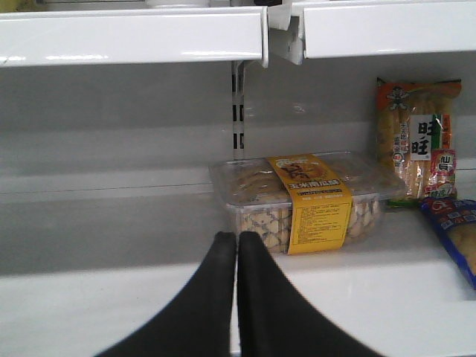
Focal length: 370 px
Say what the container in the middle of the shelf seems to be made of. It seems to be made of thin, clear plastic.
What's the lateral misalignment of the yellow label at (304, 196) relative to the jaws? right 8.2 cm
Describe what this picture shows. A dark gripper reaches toward a mostly empty white shelf holding a clear food container with a yellow-orange label, with colourful snack packets to its right.
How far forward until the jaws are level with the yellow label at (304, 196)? 29.7 cm
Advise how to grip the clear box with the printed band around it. Gently, by its sides, without crushing
